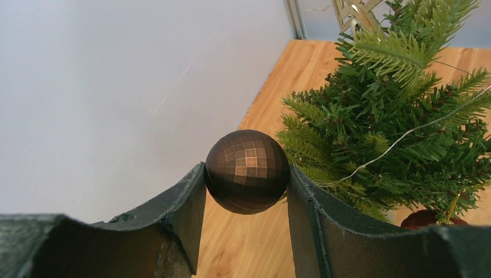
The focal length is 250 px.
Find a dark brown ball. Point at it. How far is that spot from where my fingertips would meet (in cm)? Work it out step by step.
Where the fingertips would meet: at (247, 170), depth ~ 14.9 cm
Dark brown ball: at (248, 168), depth ~ 12.5 cm
Forward = object depth - fingertip depth = 12.5 - 14.9 = -2.4 cm
Right of the fingertips ~ 0.0 cm
Down from the fingertips ~ -0.4 cm
Straight-line distance = sqrt(forward**2 + right**2 + down**2) = sqrt((-2.4)**2 + 0.0**2 + (-0.4)**2) = 2.4 cm
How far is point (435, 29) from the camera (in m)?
0.134
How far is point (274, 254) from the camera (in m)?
0.491
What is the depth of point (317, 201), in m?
0.093
